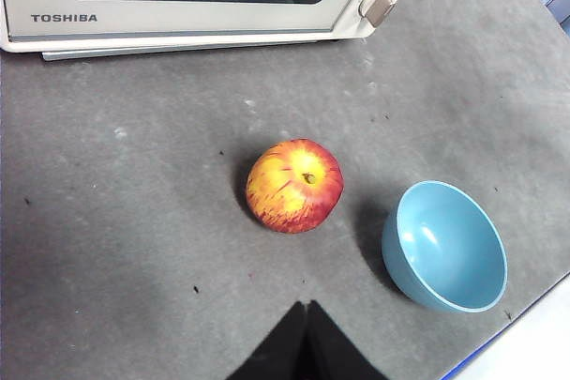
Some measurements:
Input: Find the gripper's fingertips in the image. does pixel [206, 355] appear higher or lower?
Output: Lower.
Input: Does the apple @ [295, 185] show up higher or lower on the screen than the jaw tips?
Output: Higher.
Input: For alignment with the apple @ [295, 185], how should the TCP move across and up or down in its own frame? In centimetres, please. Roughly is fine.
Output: Left by 1 cm, down by 2 cm.
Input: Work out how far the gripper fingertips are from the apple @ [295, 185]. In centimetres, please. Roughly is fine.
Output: 20 cm.
